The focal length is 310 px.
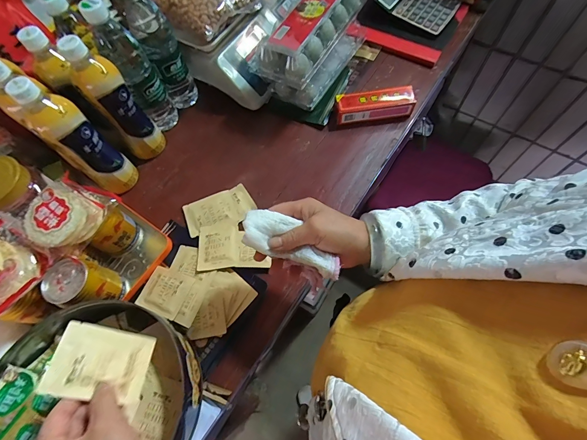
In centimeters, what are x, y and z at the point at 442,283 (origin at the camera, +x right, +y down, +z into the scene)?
(10.6, 4.5, 21.9)

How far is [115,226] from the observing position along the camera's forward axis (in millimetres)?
434

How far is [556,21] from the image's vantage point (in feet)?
2.08

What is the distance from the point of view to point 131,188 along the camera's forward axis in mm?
519

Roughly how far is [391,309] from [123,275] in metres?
0.40

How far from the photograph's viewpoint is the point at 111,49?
0.43 meters

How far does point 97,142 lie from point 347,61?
425mm

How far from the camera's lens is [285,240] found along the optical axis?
32.2cm

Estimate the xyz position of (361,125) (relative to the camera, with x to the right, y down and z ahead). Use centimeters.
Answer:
(11.6, -16.2, 52.7)

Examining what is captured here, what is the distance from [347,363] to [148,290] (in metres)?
0.32

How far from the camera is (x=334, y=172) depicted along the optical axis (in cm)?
51.2

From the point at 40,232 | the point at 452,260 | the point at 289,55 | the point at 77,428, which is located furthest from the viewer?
the point at 289,55

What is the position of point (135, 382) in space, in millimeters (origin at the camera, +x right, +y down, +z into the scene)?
(-152, 156, 295)

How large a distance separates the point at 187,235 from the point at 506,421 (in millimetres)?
433

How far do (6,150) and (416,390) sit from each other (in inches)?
25.16

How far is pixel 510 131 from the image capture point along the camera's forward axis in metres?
0.82

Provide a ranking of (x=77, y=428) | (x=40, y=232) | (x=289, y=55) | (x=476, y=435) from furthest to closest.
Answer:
(x=289, y=55) > (x=40, y=232) > (x=77, y=428) > (x=476, y=435)

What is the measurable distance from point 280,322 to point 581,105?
885 mm

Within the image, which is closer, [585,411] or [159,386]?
[585,411]

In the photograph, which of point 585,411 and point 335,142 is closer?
point 585,411

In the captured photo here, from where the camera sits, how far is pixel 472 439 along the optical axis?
0.15 m

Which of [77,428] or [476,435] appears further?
[77,428]

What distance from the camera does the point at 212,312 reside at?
1.355ft
